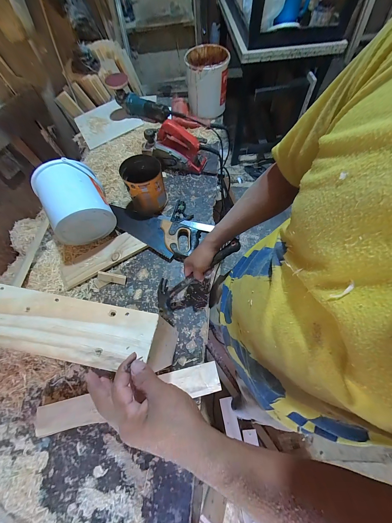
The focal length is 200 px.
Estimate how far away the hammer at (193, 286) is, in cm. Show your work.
Edge pixels: (157, 293), (240, 248)
True span across the view ≈ 25.1 cm
Apparent span = √((240 - 157)² + (293 - 248)²) = 94 px
Distance = focal length × true span / apparent span = 200 × 25.1 / 94 = 53.4 cm
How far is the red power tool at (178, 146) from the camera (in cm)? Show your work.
Edge pixels: (142, 146), (200, 146)
True span across the view ≈ 21.8 cm
Apparent span = 200 - 142 = 58 px
Distance = focal length × true span / apparent span = 200 × 21.8 / 58 = 75.2 cm
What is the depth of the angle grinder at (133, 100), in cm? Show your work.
Edge pixels: (105, 77), (163, 121)
True span across the view ≈ 31.6 cm
Apparent span = √((163 - 105)² + (121 - 77)²) = 73 px
Distance = focal length × true span / apparent span = 200 × 31.6 / 73 = 86.6 cm
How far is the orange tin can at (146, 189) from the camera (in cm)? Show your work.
Edge pixels: (137, 154), (149, 216)
True span across the view ≈ 21.6 cm
Apparent span = √((149 - 137)² + (216 - 154)²) = 63 px
Distance = focal length × true span / apparent span = 200 × 21.6 / 63 = 68.6 cm
